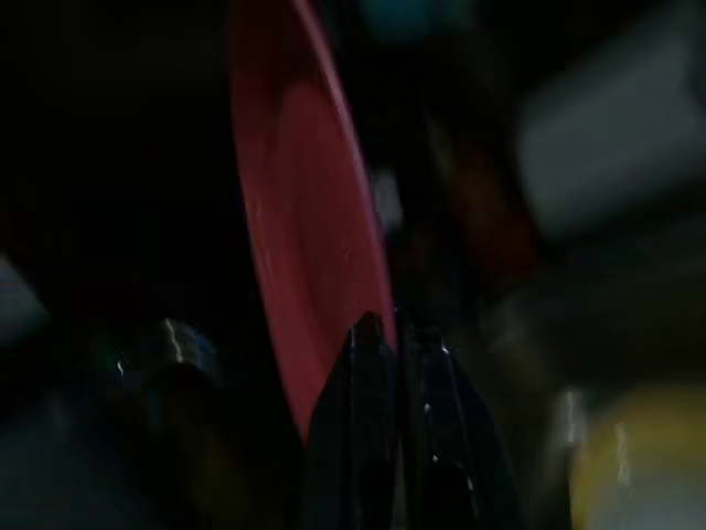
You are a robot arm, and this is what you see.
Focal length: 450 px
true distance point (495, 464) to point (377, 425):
1.9 centimeters.
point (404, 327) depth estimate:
9.5 centimeters.
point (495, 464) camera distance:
6.9 centimeters.
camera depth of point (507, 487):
6.7 centimeters.
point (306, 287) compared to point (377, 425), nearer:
Point (377, 425).
